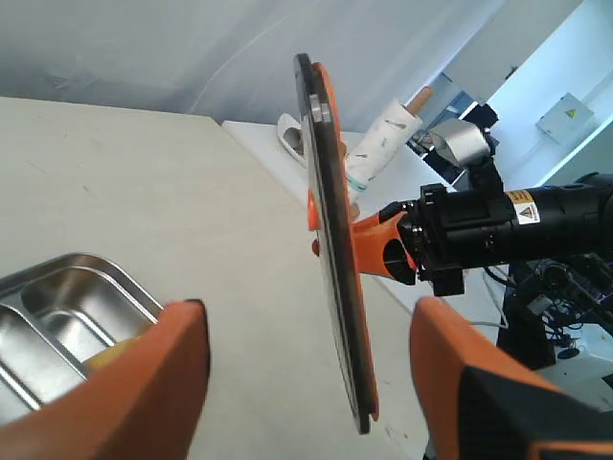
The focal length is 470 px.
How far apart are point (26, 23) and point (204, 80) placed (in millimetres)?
411

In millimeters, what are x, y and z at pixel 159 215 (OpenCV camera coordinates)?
(-200, 9, 647)

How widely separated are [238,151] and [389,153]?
0.345m

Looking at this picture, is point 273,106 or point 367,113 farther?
point 367,113

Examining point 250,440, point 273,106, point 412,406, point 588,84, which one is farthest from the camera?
point 588,84

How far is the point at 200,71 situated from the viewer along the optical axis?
38.99 inches

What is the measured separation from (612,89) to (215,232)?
4550 millimetres

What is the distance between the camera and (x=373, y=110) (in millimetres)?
1943

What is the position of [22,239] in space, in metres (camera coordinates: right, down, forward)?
(-0.281, 0.030, 0.473)

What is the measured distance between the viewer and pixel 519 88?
4387 mm

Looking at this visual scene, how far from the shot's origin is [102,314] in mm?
444

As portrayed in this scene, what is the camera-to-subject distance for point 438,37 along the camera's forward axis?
1.882m

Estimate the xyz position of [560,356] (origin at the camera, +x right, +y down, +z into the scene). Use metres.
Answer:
(0.876, 0.506, 1.632)

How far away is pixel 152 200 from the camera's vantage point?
666mm

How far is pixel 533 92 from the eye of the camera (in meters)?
4.355

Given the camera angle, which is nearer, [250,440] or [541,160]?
[250,440]

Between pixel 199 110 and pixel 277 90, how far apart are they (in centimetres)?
26.7

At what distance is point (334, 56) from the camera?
1.370 m

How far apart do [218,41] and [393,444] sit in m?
0.783

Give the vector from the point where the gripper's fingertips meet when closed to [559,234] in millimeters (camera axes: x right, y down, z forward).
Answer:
(181, -13, 221)

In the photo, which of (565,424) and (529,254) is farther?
(529,254)

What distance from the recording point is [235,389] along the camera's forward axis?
1.624 ft

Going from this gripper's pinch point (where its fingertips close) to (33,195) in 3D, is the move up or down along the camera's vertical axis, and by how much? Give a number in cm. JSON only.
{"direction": "up", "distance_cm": 4.7}

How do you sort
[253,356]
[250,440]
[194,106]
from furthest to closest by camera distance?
[194,106], [253,356], [250,440]

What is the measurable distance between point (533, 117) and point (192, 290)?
14.867 feet

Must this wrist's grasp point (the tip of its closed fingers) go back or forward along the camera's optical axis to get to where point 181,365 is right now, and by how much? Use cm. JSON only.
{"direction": "back", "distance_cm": 2.4}

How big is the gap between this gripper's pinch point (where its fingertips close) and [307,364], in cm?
50.8
